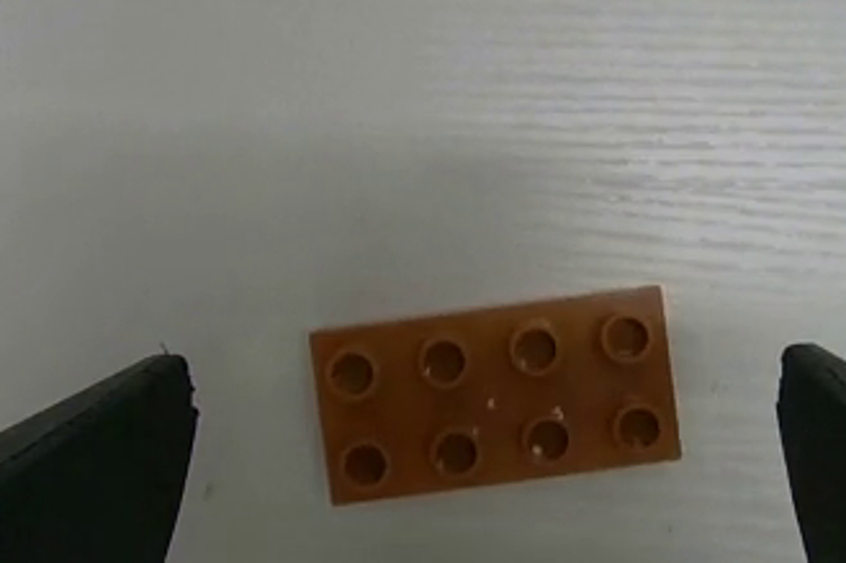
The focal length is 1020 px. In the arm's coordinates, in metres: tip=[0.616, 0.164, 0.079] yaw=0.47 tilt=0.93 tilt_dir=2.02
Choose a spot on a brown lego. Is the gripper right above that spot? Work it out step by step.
Brown lego: at (528, 389)
Going straight down, the gripper lands at: (485, 357)
Gap right in the picture ≈ 0.008 m
Gap up in the picture ≈ -0.005 m
Picture right, in the arm's axes = (cos(yaw), sin(yaw)) = (cos(0.47), sin(0.47)) = (0.892, 0.453)
Picture up, in the arm's axes = (-sin(yaw), cos(yaw)) = (-0.453, 0.892)
Move = gap right · picture right + gap up · picture up = 0.008 · (0.892, 0.453) + (-0.005) · (-0.453, 0.892) = (0.009, -0.001) m
Goal = tip + move = (0.616, 0.164) + (0.009, -0.001) = (0.625, 0.163) m
Length of the move = √(0.009² + (-0.001)²) = 0.009 m
Lined up (within 0.02 m)? 0.009 < 0.02, so yes
